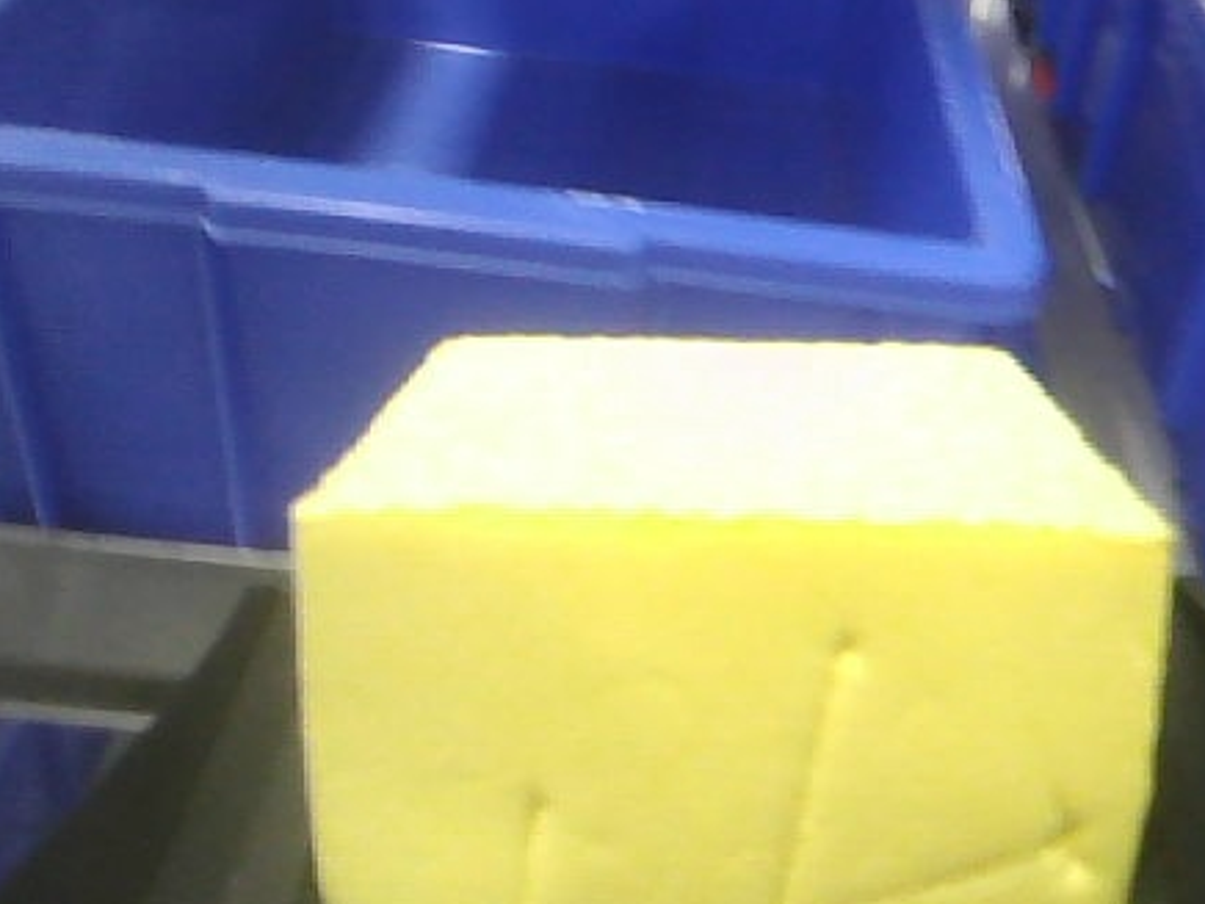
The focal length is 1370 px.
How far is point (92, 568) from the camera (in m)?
0.480
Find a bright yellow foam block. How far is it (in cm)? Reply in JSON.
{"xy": [733, 664], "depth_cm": 7.4}
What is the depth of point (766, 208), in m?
0.740
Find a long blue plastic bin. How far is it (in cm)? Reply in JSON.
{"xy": [421, 51], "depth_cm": 73.0}
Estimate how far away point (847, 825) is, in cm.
7.5
